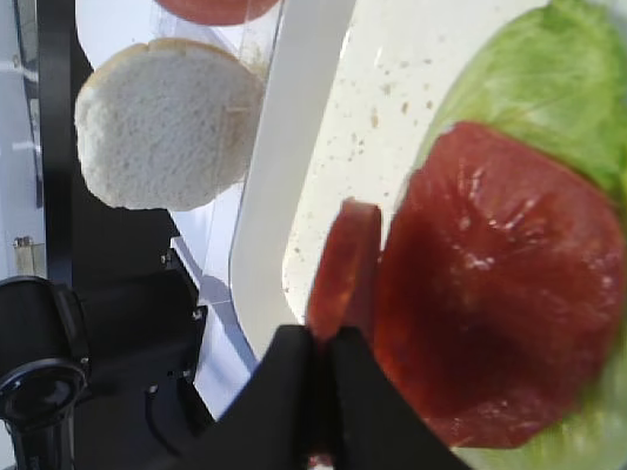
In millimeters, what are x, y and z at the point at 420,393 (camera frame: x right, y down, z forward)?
(28, 41, 152)

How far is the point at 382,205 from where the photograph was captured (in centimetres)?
20.6

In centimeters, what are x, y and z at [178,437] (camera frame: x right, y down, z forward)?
(-13.2, 19.8, 57.4)

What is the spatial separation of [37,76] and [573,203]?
759mm

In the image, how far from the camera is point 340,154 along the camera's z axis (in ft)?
0.738

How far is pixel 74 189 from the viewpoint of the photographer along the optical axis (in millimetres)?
841

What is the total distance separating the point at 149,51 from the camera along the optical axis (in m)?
0.224

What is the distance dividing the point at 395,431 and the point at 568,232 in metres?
0.059

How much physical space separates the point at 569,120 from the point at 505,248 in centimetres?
3.0

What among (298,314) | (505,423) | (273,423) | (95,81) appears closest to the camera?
(273,423)

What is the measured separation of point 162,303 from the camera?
468 mm

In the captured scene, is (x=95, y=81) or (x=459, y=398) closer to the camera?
(x=459, y=398)

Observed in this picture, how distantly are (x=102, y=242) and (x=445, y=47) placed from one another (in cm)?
67.3

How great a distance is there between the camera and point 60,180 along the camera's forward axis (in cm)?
82.7

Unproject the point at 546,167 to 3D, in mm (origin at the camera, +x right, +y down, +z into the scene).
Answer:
(47, -14, 116)

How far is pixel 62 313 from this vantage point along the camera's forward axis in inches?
17.30

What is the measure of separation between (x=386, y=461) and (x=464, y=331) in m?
0.071

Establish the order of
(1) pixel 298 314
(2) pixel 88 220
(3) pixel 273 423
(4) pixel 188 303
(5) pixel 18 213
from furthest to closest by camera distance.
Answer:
(5) pixel 18 213
(2) pixel 88 220
(4) pixel 188 303
(1) pixel 298 314
(3) pixel 273 423

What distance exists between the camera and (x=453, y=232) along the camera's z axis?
13.6cm

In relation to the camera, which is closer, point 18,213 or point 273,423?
point 273,423

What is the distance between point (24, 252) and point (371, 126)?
111.1 cm

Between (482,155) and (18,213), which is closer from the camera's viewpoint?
(482,155)

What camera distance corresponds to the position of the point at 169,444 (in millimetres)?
582
